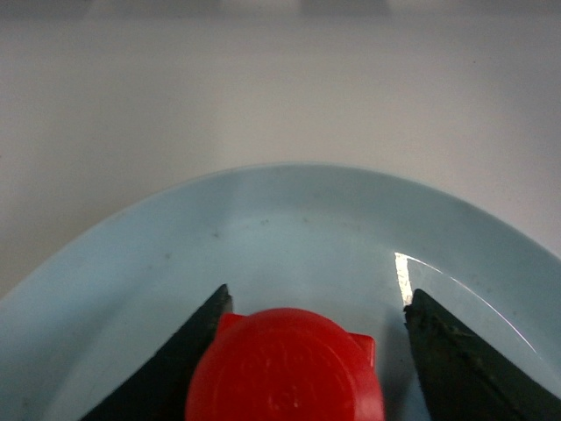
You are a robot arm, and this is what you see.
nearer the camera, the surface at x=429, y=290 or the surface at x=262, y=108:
The surface at x=429, y=290.
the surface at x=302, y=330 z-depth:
0.06 metres.
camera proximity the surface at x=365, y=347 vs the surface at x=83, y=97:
The surface at x=365, y=347.
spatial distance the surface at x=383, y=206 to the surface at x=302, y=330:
0.07 metres.
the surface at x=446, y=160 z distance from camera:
0.14 metres.
